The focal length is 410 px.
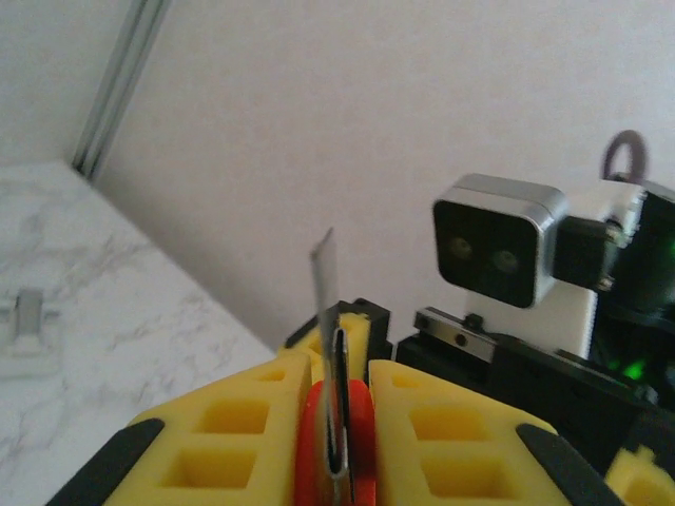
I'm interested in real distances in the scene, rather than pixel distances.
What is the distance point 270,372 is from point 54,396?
498 millimetres

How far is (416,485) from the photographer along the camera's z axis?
0.166ft

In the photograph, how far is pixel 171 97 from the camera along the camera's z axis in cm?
68.4

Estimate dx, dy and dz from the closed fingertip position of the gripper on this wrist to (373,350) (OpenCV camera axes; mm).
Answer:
(17, 17, 99)

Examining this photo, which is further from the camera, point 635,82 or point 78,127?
point 78,127

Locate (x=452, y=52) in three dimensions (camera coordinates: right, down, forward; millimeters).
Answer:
(152, -259, 534)

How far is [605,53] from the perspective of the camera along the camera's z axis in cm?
48.7

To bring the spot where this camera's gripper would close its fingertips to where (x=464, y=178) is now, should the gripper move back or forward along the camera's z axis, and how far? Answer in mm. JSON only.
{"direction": "forward", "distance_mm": 63}

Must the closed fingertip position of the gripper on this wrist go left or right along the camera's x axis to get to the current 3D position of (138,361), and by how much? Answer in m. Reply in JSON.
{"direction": "left", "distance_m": 0.264}

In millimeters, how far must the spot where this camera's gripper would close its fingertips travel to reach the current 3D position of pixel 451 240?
82

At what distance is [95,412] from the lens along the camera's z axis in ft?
1.539

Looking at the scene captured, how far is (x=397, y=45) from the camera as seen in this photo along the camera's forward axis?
1.808ft

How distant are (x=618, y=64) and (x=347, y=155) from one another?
355 mm

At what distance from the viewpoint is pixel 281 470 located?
54 millimetres

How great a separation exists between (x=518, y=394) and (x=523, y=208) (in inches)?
2.97

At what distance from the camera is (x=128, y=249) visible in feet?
2.209

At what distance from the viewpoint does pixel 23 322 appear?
0.468m

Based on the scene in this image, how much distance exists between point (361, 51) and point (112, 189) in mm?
532

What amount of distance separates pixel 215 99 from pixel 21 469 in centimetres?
53.7

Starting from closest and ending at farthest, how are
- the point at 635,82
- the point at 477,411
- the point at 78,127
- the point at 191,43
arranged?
1. the point at 477,411
2. the point at 635,82
3. the point at 191,43
4. the point at 78,127

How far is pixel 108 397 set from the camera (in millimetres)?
488

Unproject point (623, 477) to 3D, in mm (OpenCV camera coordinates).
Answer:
(80, 63, 114)

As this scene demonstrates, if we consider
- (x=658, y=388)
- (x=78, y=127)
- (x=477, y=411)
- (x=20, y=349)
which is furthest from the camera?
(x=78, y=127)

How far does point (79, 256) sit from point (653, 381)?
2.209ft

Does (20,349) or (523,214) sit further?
(20,349)

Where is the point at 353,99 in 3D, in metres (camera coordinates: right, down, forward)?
(0.026, -0.217, 0.591)

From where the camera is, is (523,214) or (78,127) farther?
(78,127)
